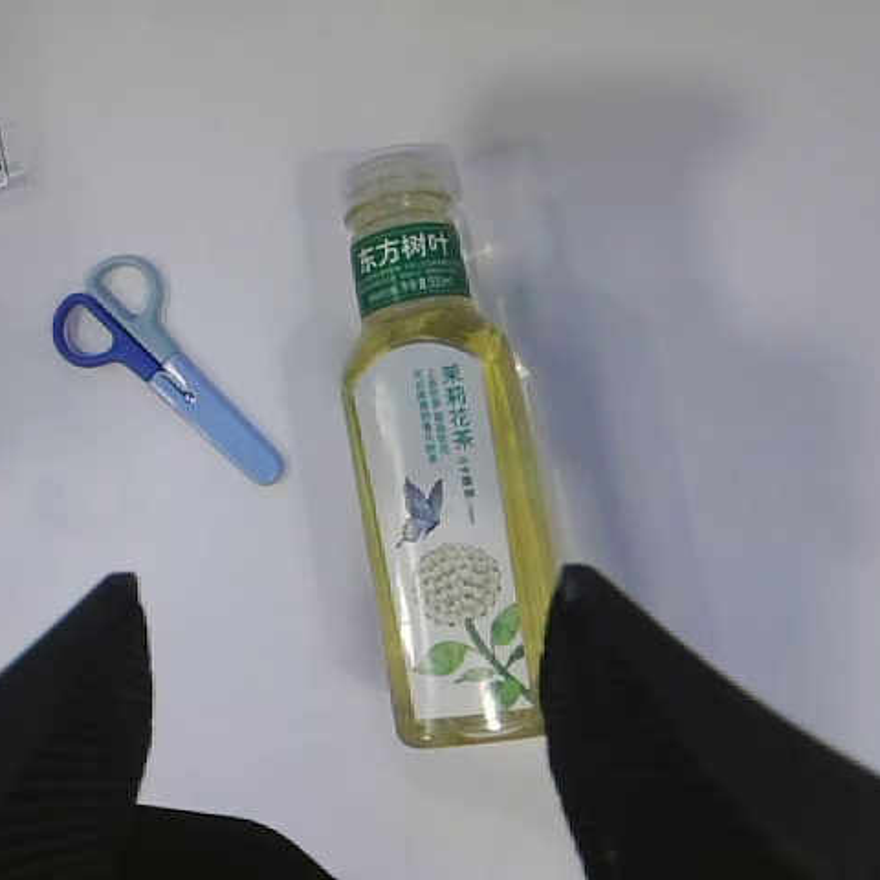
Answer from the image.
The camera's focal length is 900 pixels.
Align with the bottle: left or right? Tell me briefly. The answer is right.
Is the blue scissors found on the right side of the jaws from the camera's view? no
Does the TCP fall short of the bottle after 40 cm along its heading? no
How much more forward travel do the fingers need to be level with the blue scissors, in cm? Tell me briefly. The blue scissors is 25.8 cm ahead.
